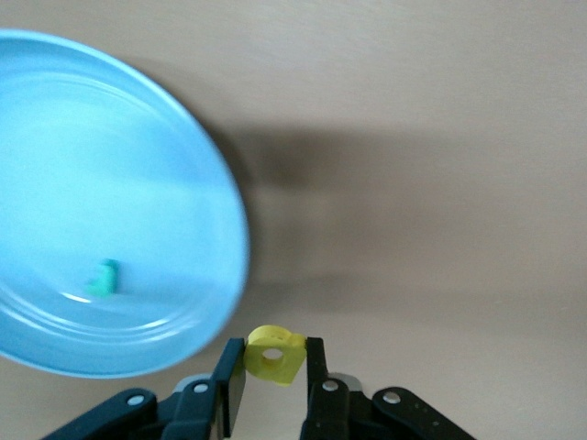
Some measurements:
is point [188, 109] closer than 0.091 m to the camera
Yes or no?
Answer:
No.
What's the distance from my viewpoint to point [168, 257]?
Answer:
0.219 m.
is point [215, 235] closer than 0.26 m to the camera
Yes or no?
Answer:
Yes.
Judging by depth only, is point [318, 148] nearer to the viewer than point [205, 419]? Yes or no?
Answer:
No.
